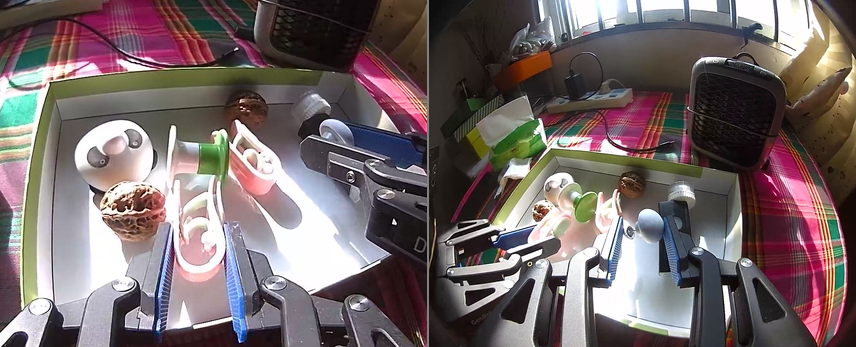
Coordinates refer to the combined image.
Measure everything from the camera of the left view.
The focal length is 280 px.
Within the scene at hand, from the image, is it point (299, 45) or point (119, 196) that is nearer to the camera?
point (119, 196)

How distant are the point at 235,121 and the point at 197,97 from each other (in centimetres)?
3.4

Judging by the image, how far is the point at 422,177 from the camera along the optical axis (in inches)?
3.46

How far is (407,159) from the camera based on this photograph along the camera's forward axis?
12.7 centimetres

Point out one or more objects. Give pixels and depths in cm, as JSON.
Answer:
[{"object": "pink-and-white plastic clip", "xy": [197, 236], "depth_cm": 11.6}]

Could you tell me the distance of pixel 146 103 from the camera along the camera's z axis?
0.179 metres

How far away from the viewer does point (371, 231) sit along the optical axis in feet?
0.275

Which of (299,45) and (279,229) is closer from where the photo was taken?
(279,229)

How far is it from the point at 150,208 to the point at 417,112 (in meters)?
0.339

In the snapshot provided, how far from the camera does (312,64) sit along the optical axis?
0.808ft

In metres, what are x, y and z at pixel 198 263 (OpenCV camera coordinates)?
(-0.006, 0.038, 0.112)

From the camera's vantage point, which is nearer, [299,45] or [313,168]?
[313,168]

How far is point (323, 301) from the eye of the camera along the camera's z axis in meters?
0.075

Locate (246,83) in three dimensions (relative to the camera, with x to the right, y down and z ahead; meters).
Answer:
(0.024, -0.064, 0.188)

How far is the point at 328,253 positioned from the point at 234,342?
2.90 inches

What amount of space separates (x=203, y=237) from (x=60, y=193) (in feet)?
0.286

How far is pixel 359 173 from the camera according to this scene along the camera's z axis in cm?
11.1

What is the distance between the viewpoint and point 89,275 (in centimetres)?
11.8
